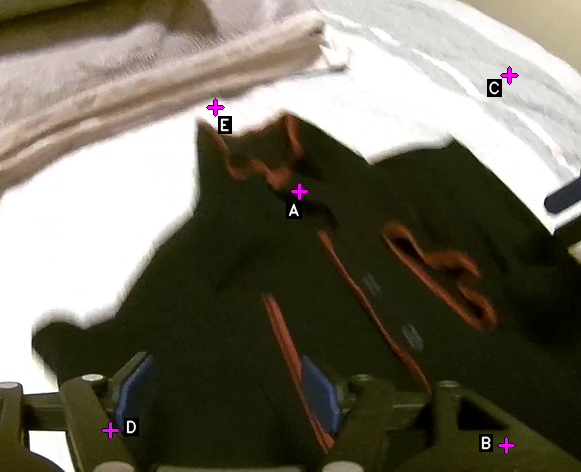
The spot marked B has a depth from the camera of 0.064 metres.
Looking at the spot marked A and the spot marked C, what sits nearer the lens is the spot marked A.
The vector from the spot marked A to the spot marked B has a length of 0.258 metres.
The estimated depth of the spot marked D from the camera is 0.069 metres.
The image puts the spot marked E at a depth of 0.419 metres.
